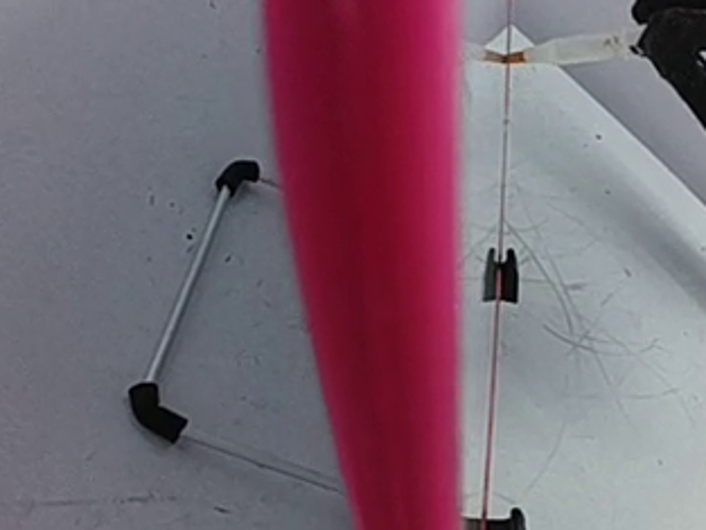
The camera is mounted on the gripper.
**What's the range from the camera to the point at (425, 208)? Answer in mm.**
about 43 millimeters

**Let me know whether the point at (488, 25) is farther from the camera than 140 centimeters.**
no

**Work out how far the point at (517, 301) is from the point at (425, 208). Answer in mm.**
about 418 millimeters

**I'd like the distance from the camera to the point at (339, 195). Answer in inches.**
about 1.7 inches

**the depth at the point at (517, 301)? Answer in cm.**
about 44.9 centimeters

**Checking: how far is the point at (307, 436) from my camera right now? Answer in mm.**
about 315 millimeters

